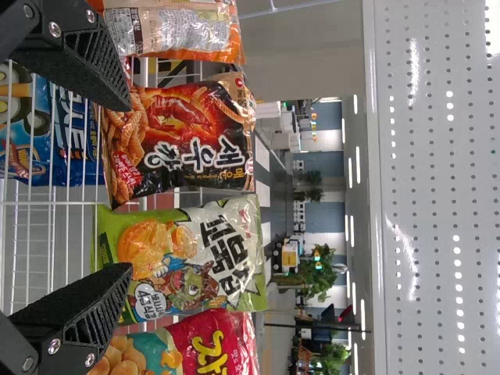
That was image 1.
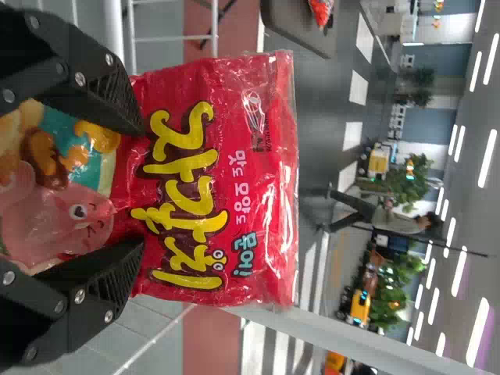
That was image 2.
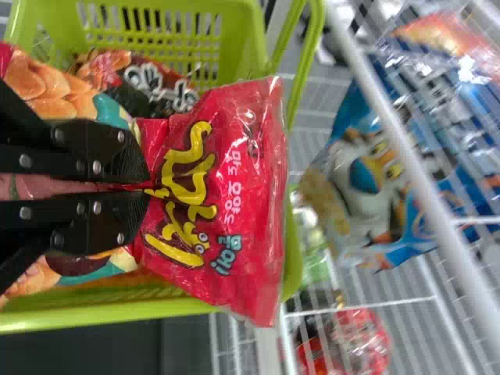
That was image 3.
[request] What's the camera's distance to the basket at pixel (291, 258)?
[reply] 23.9 cm.
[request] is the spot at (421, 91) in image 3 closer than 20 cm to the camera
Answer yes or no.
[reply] No.
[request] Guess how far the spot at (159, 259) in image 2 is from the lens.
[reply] 16.8 cm.
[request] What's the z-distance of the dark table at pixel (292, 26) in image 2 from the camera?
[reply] 100.1 cm.
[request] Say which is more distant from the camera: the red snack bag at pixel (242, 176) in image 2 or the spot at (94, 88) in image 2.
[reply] The red snack bag at pixel (242, 176) in image 2.
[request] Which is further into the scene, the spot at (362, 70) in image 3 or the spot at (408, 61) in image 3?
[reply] The spot at (408, 61) in image 3.
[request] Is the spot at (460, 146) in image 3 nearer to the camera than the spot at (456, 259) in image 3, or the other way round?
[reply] The spot at (456, 259) in image 3.
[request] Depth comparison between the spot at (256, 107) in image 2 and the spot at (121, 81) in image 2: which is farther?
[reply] The spot at (256, 107) in image 2.
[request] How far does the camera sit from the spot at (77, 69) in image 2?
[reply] 11.4 cm.
